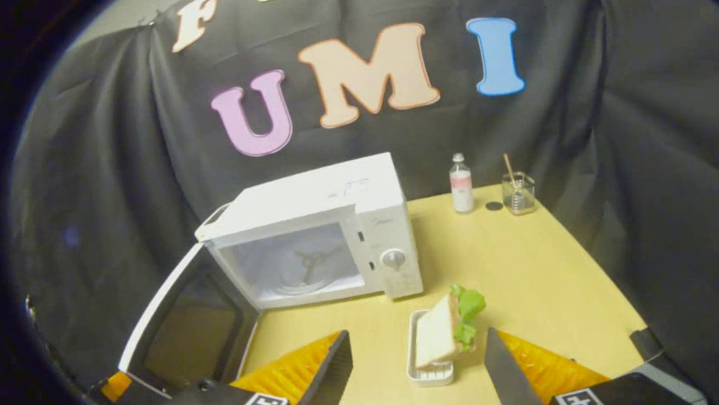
The camera sees the point at [331, 256] at a depth of 66 cm.
In camera coordinates, the sandwich seen at [447, 323] has a depth of 35 cm.
The camera is separated from the point at [384, 53] by 66 cm.
